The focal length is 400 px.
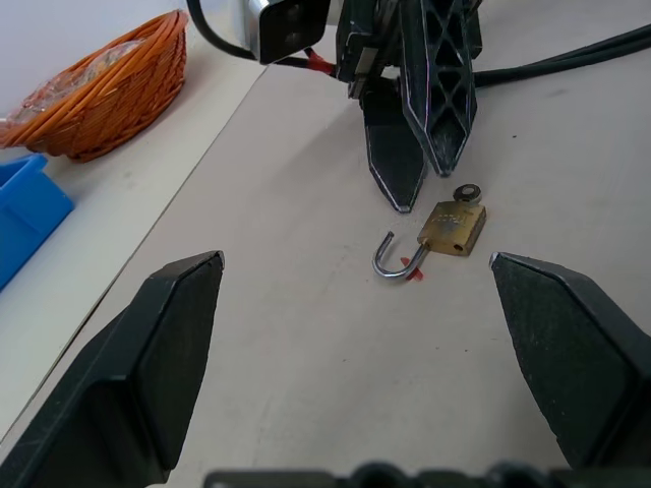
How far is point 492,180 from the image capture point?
0.644ft

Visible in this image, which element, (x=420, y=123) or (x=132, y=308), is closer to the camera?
(x=132, y=308)

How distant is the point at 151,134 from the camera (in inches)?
17.73

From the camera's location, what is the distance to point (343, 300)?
7.10 inches

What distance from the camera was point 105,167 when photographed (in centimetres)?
43.7

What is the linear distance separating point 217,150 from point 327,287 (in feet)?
0.687

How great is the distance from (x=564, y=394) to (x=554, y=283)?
21mm

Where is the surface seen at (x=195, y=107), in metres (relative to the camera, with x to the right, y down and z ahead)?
(-0.144, -0.154, 0.447)

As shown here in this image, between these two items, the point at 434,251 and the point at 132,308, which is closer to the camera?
the point at 132,308

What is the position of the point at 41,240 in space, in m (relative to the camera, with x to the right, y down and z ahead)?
(-0.264, -0.004, 0.370)

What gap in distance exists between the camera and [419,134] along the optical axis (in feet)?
0.477

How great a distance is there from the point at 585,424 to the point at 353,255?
5.23 inches

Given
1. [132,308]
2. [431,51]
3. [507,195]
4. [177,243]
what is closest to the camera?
[132,308]

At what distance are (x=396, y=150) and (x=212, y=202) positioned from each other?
14.6 centimetres

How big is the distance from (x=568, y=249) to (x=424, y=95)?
8.3 centimetres

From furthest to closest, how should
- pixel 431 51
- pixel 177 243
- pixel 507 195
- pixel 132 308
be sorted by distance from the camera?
1. pixel 177 243
2. pixel 507 195
3. pixel 431 51
4. pixel 132 308

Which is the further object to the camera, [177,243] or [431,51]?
[177,243]

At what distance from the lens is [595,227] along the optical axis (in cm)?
15.6

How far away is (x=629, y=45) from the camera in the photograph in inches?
7.97

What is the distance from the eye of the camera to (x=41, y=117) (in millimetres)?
395

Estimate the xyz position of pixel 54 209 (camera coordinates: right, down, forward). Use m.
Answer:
(-0.259, -0.034, 0.380)

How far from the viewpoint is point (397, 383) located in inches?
5.65

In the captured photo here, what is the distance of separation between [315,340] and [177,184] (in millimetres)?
220
